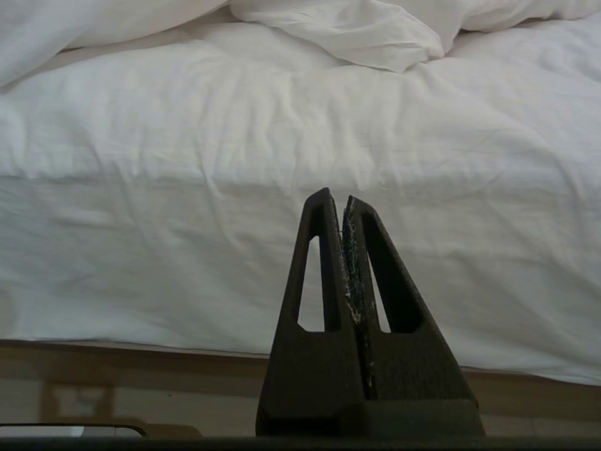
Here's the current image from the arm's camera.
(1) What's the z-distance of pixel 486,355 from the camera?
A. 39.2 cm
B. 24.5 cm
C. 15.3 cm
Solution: A. 39.2 cm
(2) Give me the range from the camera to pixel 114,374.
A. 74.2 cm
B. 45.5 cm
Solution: A. 74.2 cm
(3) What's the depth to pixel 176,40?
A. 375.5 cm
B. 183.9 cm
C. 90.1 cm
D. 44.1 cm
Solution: D. 44.1 cm
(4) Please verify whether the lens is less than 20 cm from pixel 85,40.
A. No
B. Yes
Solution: A. No
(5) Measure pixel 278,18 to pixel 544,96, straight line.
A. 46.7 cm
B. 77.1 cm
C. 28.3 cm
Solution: C. 28.3 cm
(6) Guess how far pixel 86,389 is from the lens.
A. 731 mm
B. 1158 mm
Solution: A. 731 mm
